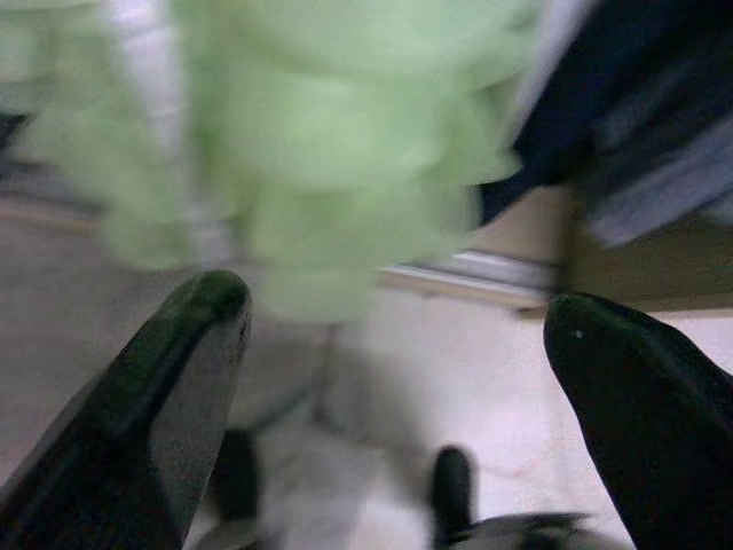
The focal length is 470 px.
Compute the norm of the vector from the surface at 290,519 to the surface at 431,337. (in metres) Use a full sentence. The estimated distance from the surface at 431,337 to the surface at 290,519 is 0.325 m.
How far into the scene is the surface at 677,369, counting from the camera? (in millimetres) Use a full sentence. The camera is separated from the surface at 677,369 by 67 mm.
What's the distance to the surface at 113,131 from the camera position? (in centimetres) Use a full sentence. The distance from the camera to the surface at 113,131 is 26.8 cm.
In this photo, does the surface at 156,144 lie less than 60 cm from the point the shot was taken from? Yes
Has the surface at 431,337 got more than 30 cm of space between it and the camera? Yes
